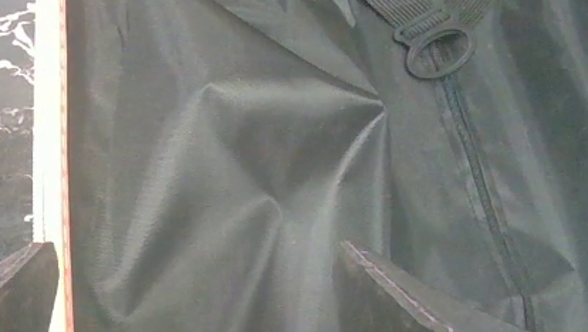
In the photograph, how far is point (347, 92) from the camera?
0.306 meters

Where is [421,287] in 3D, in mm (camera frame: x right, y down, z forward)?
(22, 22, 113)

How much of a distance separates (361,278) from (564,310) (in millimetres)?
230

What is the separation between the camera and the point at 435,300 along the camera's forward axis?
10.6 centimetres

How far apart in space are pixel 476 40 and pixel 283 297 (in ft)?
0.627

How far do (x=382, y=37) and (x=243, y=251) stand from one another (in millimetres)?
170

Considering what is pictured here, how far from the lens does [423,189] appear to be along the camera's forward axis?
13.20 inches

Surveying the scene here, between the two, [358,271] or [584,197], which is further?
[584,197]

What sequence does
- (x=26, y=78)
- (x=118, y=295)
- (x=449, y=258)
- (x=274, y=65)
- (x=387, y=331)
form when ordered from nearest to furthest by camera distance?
(x=387, y=331) < (x=118, y=295) < (x=274, y=65) < (x=449, y=258) < (x=26, y=78)

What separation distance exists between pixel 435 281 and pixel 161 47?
0.568 feet

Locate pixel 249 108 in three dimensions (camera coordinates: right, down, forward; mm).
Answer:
(-21, -26, 280)

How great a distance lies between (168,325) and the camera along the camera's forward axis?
236 millimetres

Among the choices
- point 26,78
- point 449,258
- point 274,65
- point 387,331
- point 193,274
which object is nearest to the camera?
point 387,331

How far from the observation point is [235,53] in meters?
0.285

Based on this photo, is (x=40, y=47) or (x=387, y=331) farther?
(x=40, y=47)

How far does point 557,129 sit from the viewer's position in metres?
0.346

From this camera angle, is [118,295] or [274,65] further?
[274,65]

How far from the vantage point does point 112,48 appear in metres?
0.266

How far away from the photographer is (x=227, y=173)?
10.67 inches

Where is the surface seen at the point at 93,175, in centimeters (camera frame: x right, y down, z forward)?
(-8.1, 0.4, 24.1)

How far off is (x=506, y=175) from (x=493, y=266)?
0.050 m

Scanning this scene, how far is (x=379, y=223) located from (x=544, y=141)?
0.111m

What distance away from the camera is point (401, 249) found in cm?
31.3
